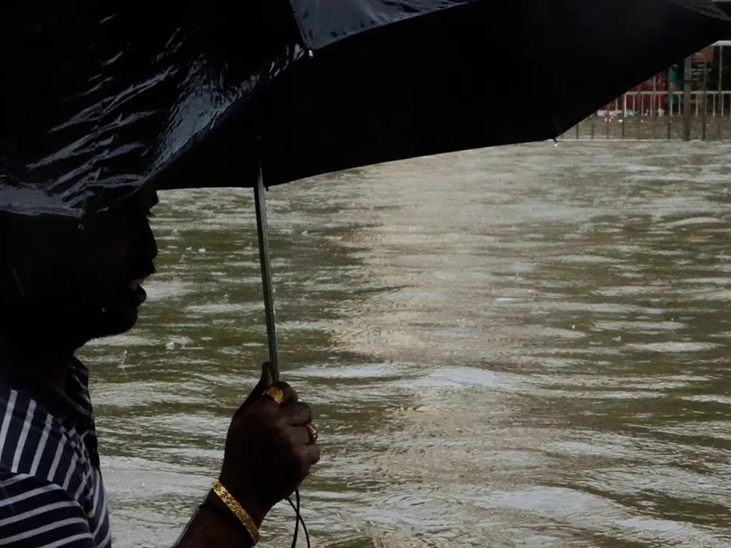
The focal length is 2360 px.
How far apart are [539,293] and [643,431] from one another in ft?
12.4

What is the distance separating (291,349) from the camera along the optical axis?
8.57 m

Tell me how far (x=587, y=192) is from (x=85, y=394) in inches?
581

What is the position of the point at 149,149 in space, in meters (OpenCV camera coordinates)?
(-0.30, -0.17, 3.30)

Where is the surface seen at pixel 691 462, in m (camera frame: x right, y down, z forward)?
(0.85, 0.49, 6.26)

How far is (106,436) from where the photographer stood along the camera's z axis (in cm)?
660

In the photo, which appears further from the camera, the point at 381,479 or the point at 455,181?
the point at 455,181

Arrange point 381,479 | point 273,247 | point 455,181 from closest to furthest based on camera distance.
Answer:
point 381,479
point 273,247
point 455,181

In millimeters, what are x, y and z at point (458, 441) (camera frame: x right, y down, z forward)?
(256, 464, 6562)

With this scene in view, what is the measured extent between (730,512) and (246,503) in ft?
7.48

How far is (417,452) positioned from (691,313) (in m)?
3.59

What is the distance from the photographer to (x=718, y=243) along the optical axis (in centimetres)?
1337

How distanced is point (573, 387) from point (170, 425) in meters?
1.45

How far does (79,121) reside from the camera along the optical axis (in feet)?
11.1

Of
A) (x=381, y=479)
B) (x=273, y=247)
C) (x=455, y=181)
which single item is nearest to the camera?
(x=381, y=479)

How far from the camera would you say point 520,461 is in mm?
6268

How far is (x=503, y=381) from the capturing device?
7723 mm

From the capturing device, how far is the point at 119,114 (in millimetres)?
3357

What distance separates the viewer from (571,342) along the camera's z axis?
876 cm

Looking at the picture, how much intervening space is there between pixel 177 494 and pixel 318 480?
1.30ft

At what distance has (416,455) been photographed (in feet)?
20.9

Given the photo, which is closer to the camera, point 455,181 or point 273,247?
point 273,247
